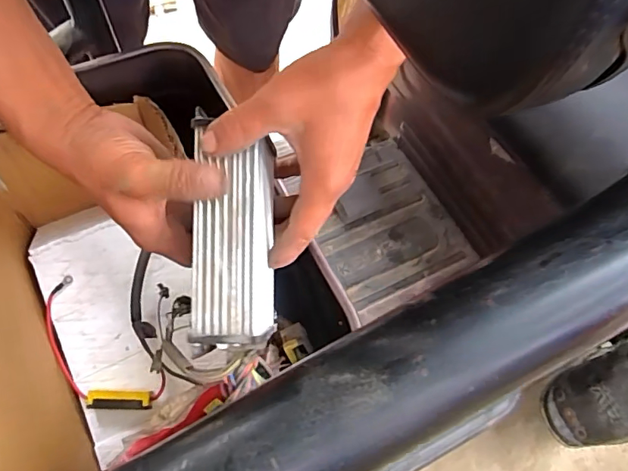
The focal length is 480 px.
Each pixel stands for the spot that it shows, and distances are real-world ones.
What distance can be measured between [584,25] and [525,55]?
19 mm

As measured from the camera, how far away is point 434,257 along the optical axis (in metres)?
0.74

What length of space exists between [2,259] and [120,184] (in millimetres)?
306

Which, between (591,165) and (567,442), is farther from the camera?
(567,442)

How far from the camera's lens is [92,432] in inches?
20.35

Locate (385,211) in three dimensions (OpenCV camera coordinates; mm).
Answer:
(115, -38, 764)

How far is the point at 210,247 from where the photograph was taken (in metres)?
0.31

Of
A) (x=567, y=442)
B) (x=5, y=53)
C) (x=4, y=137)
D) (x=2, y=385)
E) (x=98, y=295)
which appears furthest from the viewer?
(x=567, y=442)

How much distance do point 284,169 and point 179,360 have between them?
0.17m

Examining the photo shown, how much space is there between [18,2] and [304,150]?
0.21 metres

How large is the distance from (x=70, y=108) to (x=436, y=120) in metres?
0.46

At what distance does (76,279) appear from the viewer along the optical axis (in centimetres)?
55.1

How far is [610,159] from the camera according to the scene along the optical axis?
0.38 metres

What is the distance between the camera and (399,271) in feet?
2.34

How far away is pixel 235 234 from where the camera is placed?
1.022ft

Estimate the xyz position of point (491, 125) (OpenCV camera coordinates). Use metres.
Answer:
(0.177, -0.110, 0.476)

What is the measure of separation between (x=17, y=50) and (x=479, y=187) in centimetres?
51.5

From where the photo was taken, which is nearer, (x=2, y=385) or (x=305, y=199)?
(x=305, y=199)

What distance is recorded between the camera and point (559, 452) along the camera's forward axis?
781 millimetres

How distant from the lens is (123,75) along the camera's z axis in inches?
20.86

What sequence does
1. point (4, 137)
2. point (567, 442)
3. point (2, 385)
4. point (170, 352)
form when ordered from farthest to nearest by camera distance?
point (567, 442), point (4, 137), point (2, 385), point (170, 352)

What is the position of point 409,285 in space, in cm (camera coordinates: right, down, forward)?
(14.2, 7.5, 70.8)

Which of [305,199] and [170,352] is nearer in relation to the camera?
[305,199]
